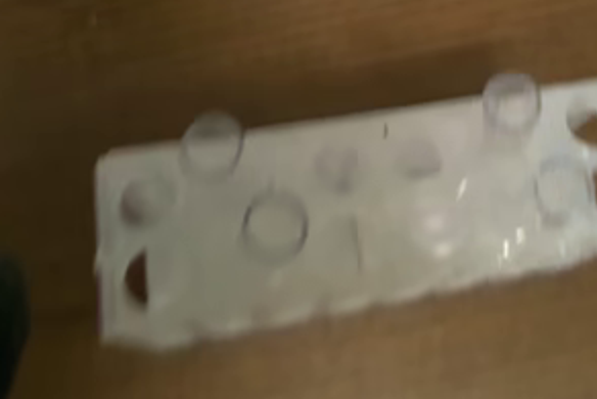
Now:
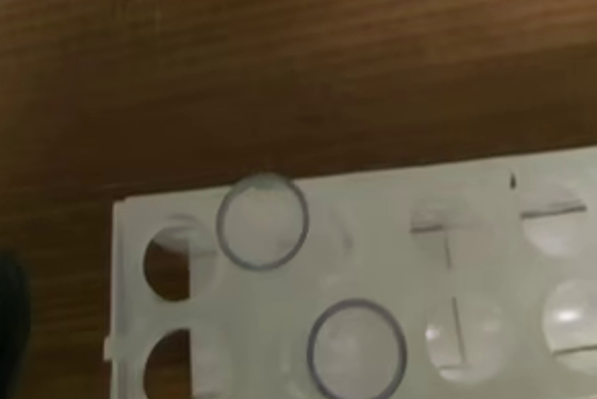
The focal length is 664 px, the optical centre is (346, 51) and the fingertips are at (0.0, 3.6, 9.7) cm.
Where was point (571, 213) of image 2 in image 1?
[428, 155]
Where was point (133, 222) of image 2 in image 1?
[112, 173]
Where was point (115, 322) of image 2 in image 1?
[102, 245]
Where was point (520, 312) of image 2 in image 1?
[391, 219]
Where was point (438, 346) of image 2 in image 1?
[340, 255]
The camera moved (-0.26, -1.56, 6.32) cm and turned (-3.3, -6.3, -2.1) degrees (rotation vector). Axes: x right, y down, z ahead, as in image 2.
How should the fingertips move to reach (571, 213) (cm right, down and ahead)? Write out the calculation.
Match in image 1: (428, 155)
Lens distortion: small
Without the rotation = (428, 155) rotated by (3.3, 6.3, 2.1) degrees = (499, 122)
Disparity in y = 122 - 213 = -91 px
Pixels from centre = 122 - 51 = 71 px
Depth = (focal length * move down - pixels from centre * move ahead) / disparity = (664 * (-1.56) - 71 * 6.32) / (-91) = (-1035.84 - 448.72) / (-91) = -1484.56 / (-91) = 16.3 cm
Right of the camera = (x - centre x) * depth / focal length = (571 - 346) * 16.3 / 664 = 5.5 cm
Down from the camera = (y - centre y) * depth / focal length = (213 - 51) * 16.3 / 664 = 4.0 cm
From the fingertips = (right, down, depth) - fingertips = (5.5, 4.0, 16.3) - (0.0, 3.6, 9.7) = (5.5, 0.4, 6.6) cm
Is that point where the fingertips would close? no
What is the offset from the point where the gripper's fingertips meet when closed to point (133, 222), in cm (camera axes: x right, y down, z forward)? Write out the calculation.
Match in image 1: (112, 173)
Lens distortion: small
Without the rotation = (112, 173) rotated by (3.3, 6.3, 2.1) degrees = (189, 124)
Disparity in y = 124 - 222 = -98 px
Pixels from centre = 124 - 51 = 73 px
Depth = (focal length * move down - pixels from centre * move ahead) / disparity = (664 * (-1.56) - 73 * 6.32) / (-98) = (-1035.84 - 461.36) / (-98) = -1497.2 / (-98) = 15.3 cm
Right of the camera = (x - centre x) * depth / focal length = (133 - 346) * 15.3 / 664 = -4.9 cm
Down from the camera = (y - centre y) * depth / focal length = (222 - 51) * 15.3 / 664 = 3.9 cm
From the fingertips = (right, down, depth) - fingertips = (-4.9, 3.9, 15.3) - (0.0, 3.6, 9.7) = (-4.9, 0.3, 5.6) cm
Is that point where the fingertips would close? no
